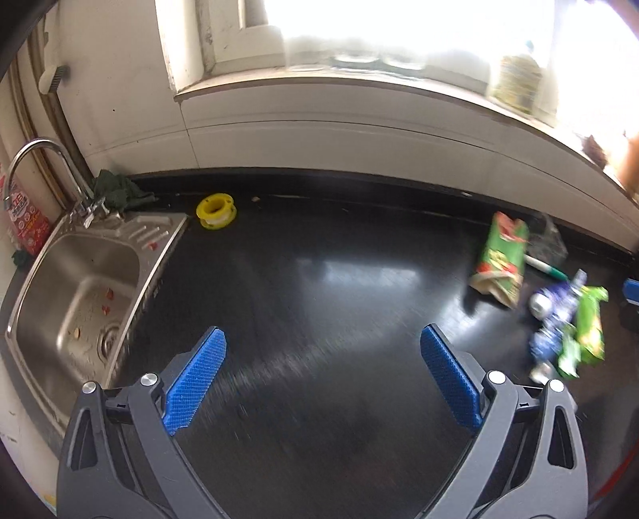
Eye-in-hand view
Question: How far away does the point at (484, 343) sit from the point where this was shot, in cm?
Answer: It's 21.0 centimeters away.

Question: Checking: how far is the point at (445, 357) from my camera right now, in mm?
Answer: About 82 millimeters.

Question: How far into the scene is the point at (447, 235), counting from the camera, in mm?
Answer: I'd estimate 304 millimeters.

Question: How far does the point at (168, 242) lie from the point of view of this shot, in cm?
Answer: Estimated at 29.1 centimeters.

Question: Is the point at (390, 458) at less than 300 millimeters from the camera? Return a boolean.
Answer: True

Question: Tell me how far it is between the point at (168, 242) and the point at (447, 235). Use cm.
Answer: That's roughly 38.4 centimeters.

